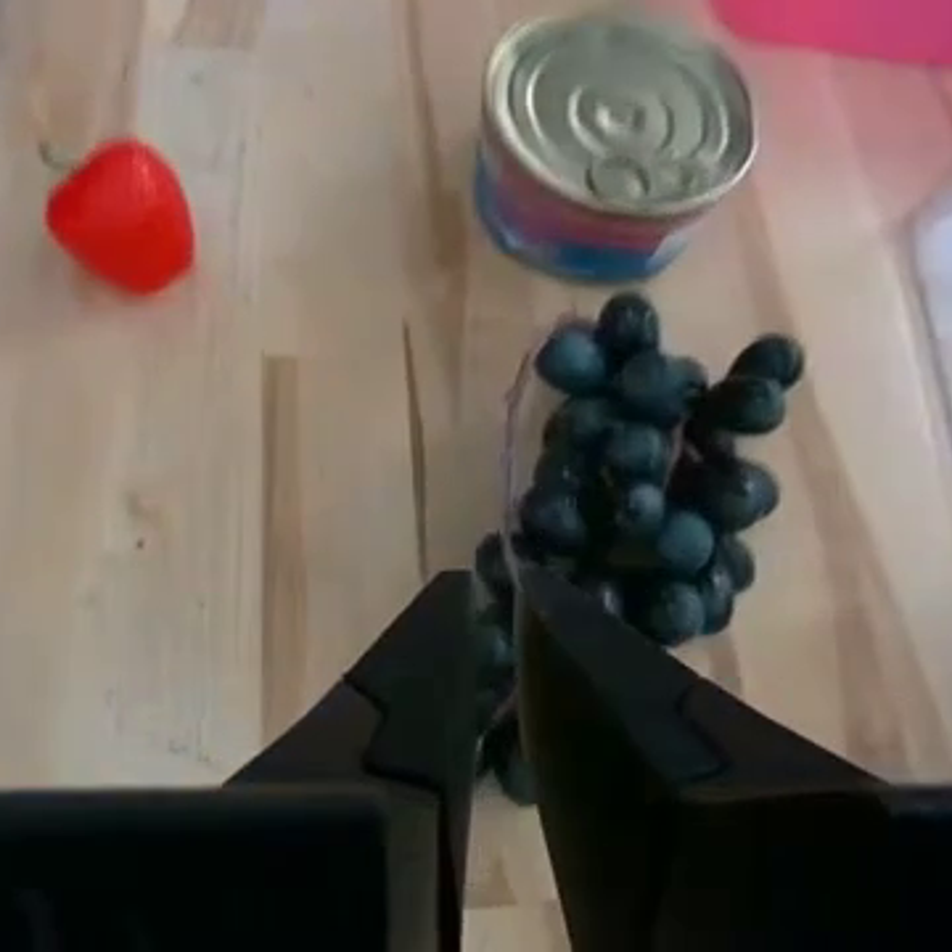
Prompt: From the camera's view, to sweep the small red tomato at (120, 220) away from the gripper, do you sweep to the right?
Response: no

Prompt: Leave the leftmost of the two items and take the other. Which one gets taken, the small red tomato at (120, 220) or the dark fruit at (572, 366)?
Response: the dark fruit

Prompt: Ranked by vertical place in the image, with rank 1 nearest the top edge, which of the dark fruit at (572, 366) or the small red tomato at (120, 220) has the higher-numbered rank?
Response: the dark fruit

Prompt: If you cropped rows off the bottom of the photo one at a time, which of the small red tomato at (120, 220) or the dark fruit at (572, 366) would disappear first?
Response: the dark fruit

